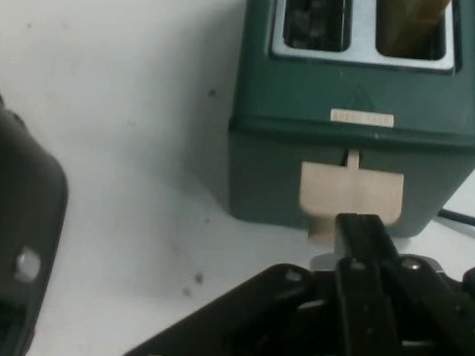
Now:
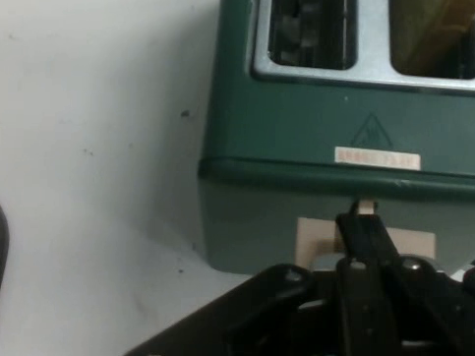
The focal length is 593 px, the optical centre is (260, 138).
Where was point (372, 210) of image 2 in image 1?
[358, 158]
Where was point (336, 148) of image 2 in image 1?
[332, 110]
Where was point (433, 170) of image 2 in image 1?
[403, 127]
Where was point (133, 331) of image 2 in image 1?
[169, 267]
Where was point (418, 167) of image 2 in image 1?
[392, 125]
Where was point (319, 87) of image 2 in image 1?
[320, 64]
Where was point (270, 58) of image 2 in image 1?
[285, 43]
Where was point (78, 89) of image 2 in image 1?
[122, 71]
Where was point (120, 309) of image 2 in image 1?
[158, 249]
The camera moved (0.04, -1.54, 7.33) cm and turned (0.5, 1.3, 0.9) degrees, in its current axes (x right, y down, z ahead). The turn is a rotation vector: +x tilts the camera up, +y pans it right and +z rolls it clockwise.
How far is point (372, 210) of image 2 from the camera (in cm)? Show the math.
In image 1: (358, 158)
Lens distortion: small
Corrected for the turn = (358, 158) rotated by (-0.5, -1.3, -0.9) degrees = (345, 162)
Disparity in y = 162 - 210 = -48 px
Pixels from centre = 162 - 138 = 24 px
Depth = (focal length * move down - pixels from centre * move ahead) / disparity = (593 * (-1.54) - 24 * 7.33) / (-48) = (-913.22 - 175.92) / (-48) = -1089.14 / (-48) = 22.7 cm
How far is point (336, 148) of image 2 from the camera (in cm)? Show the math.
In image 1: (332, 110)
Lens distortion: small
Corrected for the turn = (332, 110) rotated by (-0.5, -1.3, -0.9) degrees = (318, 114)
Disparity in y = 114 - 148 = -34 px
Pixels from centre = 114 - 138 = -24 px
Depth = (focal length * move down - pixels from centre * move ahead) / disparity = (593 * (-1.54) - (-24) * 7.33) / (-34) = (-913.22 - (-175.92)) / (-34) = -737.3 / (-34) = 21.7 cm
